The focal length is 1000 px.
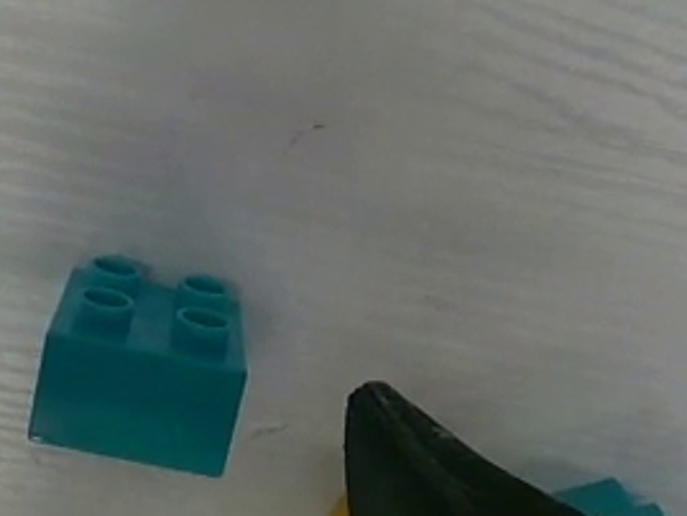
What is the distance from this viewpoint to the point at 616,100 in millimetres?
179

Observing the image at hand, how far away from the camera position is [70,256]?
174 mm

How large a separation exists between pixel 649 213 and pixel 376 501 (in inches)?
3.33

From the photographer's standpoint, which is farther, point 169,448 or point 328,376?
point 328,376

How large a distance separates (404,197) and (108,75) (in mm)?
55

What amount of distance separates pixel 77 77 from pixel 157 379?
0.177 feet

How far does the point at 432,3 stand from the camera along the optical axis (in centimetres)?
17.0

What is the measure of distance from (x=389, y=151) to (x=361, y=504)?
6.4 cm

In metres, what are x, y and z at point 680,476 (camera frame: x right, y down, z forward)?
(0.064, 0.042, 0.203)

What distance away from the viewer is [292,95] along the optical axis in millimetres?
171

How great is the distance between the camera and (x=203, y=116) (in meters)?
0.170

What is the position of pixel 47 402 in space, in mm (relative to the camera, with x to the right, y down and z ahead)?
(-45, 22, 148)

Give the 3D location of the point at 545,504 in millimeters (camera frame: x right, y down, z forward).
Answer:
(19, 24, 100)

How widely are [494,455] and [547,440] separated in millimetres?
10

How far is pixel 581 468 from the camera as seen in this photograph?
0.200 m

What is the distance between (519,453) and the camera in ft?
0.647

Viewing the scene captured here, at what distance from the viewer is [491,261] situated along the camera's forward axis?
18.4cm

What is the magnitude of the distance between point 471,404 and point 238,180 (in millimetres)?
61

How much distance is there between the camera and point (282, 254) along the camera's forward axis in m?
0.179

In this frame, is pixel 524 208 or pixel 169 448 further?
pixel 524 208
